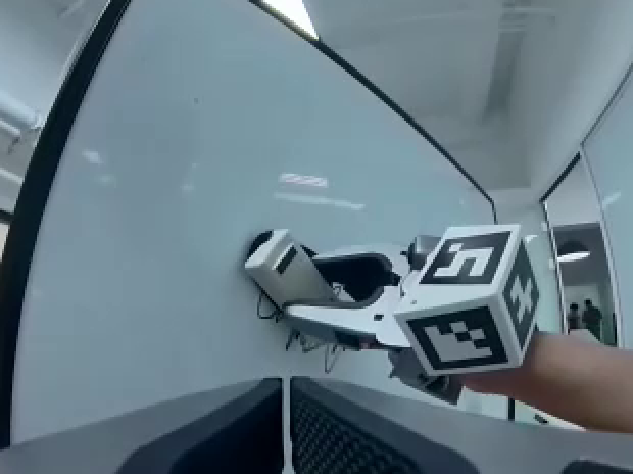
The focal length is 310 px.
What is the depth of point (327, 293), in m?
0.305
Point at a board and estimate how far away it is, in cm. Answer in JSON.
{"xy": [166, 225], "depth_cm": 25.4}
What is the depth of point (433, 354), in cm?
17.7
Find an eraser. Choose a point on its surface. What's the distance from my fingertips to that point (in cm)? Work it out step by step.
Where the fingertips would meet: at (307, 376), depth: about 11.0 cm
Eraser: at (272, 262), depth: about 27.3 cm
Ahead = object depth - fingertip depth = 27.3 - 11.0 = 16.3 cm
Right of the fingertips: about -2.0 cm
Down from the fingertips: about -2.9 cm
Distance = sqrt(ahead^2 + right^2 + down^2) = sqrt(16.3^2 + (-2.0)^2 + (-2.9)^2) = 16.7 cm
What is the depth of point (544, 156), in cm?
213.7
